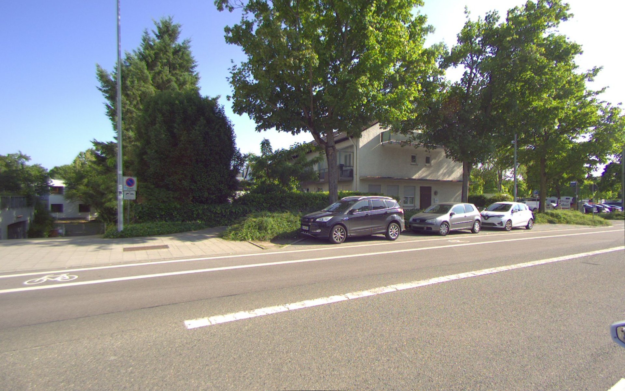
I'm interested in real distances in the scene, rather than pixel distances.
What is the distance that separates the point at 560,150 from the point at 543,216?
4.85 meters

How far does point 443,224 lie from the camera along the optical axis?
14.8 meters

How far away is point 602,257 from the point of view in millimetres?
8078

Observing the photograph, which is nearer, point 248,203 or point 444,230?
point 444,230

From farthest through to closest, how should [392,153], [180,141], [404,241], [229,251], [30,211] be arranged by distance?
[30,211] → [392,153] → [180,141] → [404,241] → [229,251]

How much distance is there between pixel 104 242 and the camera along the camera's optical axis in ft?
33.5

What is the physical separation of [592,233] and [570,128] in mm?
17694

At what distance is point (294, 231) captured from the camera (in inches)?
510

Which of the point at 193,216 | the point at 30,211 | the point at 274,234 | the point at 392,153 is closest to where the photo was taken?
the point at 274,234

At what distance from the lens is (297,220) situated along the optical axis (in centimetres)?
1353

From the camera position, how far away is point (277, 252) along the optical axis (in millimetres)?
9074

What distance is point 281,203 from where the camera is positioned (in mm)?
17451

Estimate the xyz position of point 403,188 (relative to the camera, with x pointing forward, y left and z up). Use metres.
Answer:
(28.17, -7.82, 0.78)

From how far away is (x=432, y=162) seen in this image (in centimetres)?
2930

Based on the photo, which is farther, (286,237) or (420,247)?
(286,237)

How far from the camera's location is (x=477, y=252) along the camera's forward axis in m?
8.74

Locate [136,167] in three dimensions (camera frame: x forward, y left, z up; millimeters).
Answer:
(14531, 8078, 1295)

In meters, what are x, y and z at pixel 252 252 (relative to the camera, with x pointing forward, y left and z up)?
(9.14, 1.78, -1.49)

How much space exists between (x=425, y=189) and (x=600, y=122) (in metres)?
12.8

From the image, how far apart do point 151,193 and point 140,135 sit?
2706 mm

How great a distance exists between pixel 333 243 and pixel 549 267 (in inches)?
239

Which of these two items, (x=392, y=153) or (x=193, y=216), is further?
(x=392, y=153)

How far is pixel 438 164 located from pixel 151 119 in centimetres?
2419
